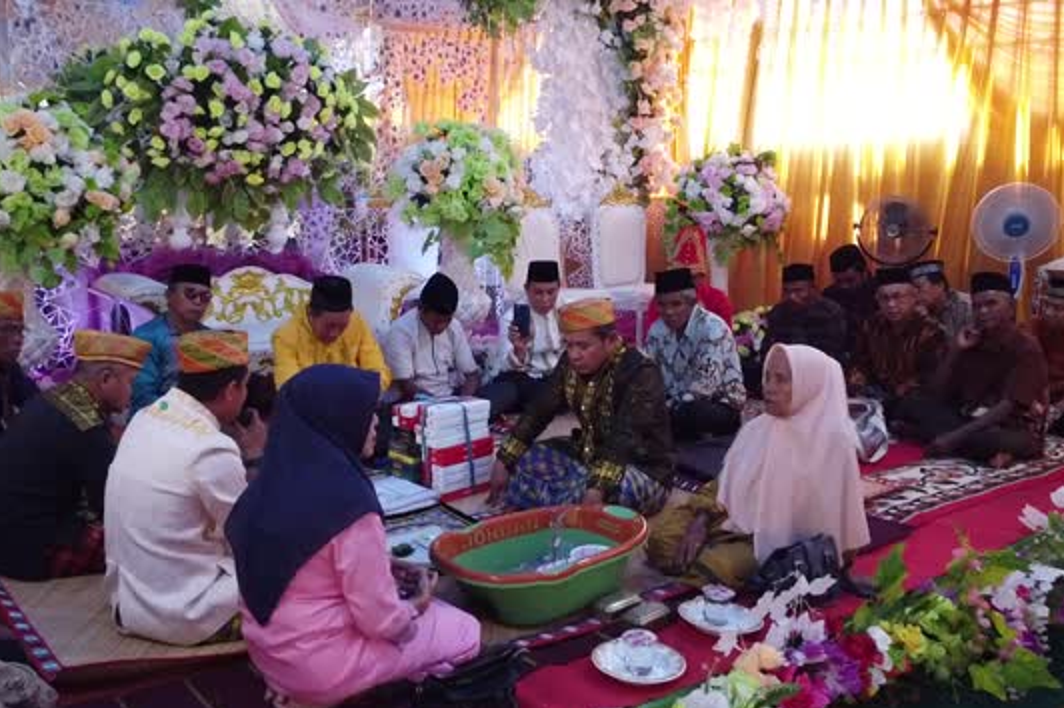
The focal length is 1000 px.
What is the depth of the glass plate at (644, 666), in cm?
274.0
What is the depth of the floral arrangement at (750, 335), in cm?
665.2
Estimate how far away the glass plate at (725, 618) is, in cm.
299.8
